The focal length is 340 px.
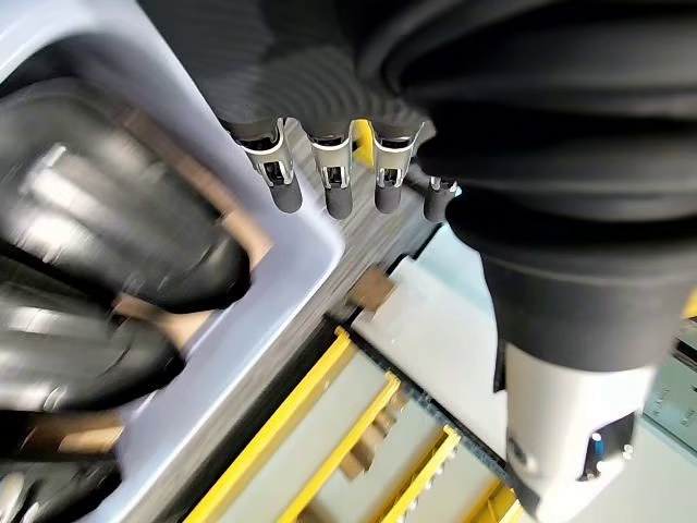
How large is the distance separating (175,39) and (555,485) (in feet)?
0.420

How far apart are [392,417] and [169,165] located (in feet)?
4.189

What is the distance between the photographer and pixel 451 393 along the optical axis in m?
1.385

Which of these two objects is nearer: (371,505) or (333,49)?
(333,49)

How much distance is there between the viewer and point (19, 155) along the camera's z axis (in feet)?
0.706

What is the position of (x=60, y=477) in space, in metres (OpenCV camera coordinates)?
(-0.290, 0.193, 0.334)

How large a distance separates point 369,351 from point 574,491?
4.441 ft

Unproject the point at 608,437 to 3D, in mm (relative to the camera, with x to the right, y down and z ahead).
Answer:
(52, 32, 71)

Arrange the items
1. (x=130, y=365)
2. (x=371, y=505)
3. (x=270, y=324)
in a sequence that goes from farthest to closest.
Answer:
(x=371, y=505) > (x=270, y=324) > (x=130, y=365)

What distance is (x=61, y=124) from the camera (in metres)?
0.223

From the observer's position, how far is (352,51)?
0.211 feet

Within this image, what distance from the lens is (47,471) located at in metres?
0.313

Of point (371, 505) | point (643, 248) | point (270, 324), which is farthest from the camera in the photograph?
point (371, 505)

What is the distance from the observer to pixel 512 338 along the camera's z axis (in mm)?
70

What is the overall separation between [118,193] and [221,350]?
0.909ft

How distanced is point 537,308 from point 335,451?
140.0cm

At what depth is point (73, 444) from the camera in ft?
1.148

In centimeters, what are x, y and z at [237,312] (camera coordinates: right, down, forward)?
(-17.2, 4.4, 49.9)

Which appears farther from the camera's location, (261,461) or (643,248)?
(261,461)

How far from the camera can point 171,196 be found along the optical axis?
1.015ft

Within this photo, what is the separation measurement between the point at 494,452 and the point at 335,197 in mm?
1402

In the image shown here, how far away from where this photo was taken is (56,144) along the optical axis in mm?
227
